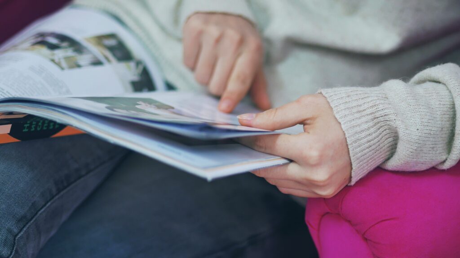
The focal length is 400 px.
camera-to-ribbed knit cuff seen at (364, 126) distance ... 38.4 cm.
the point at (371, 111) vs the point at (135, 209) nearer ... The point at (371, 111).
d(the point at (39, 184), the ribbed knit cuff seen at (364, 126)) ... 34.1 cm.
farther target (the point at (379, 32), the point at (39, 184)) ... The point at (379, 32).
